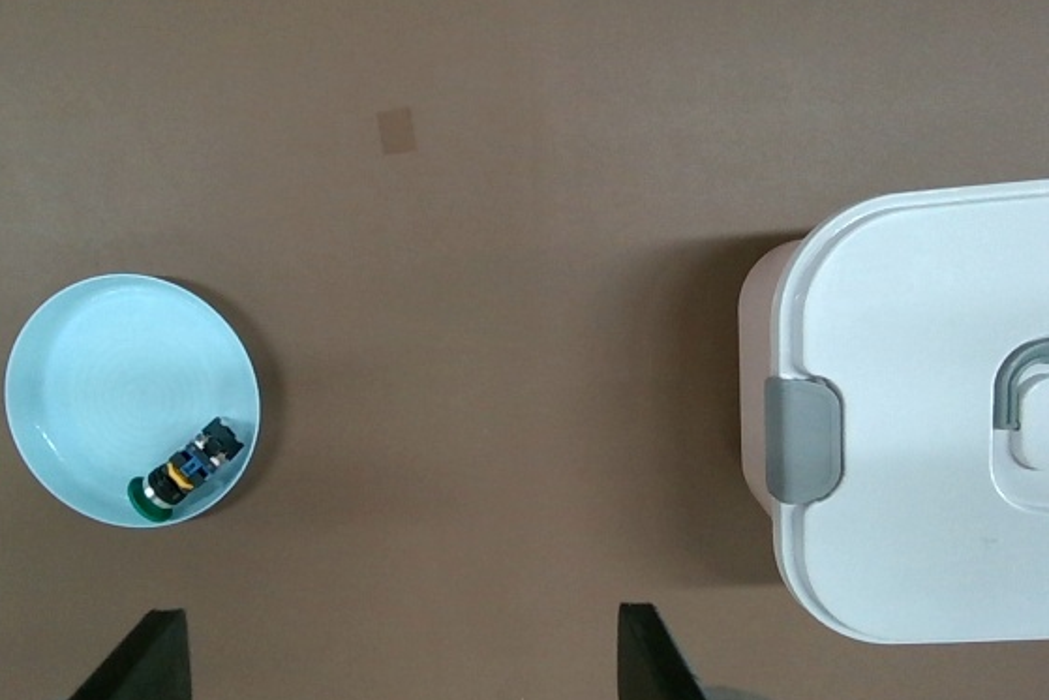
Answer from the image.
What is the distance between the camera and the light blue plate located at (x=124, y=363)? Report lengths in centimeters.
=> Approx. 53.4 cm
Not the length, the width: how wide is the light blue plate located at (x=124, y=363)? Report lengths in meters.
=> Approx. 0.186 m
